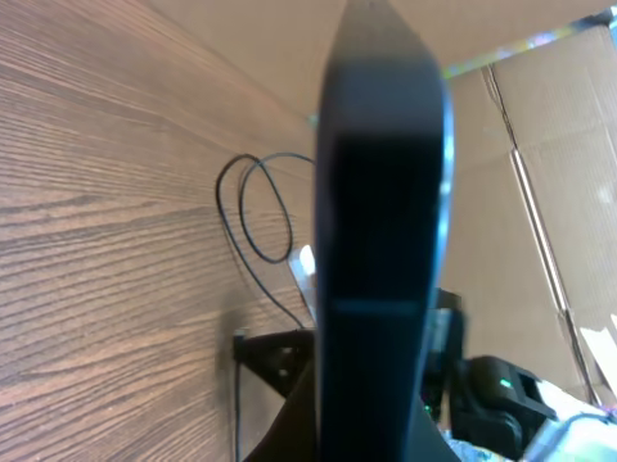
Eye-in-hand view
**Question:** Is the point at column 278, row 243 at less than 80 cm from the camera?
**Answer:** Yes.

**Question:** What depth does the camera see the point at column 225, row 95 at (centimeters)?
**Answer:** Approximately 63.7 cm.

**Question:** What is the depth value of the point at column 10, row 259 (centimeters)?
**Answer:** Approximately 27.4 cm.

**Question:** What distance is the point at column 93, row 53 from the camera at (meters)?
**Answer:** Approximately 0.400 m.

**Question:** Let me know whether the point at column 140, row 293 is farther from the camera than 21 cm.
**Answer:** Yes.

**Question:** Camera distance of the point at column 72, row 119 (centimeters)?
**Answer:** Approximately 35.3 cm.

